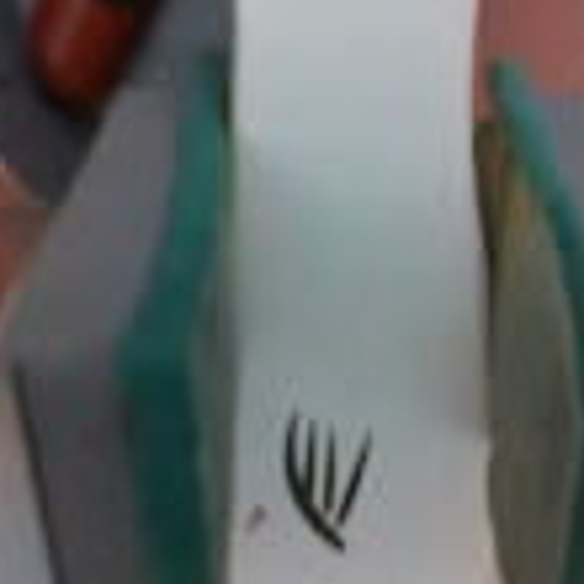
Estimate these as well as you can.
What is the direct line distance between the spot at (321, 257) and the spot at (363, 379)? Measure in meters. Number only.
0.013
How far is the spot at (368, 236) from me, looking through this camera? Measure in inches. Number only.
3.0
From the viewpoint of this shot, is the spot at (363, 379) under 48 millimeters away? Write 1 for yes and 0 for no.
0
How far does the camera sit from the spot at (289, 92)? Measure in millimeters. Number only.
73
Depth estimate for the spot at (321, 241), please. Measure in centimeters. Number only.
7.6
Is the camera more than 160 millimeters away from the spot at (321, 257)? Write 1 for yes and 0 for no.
0
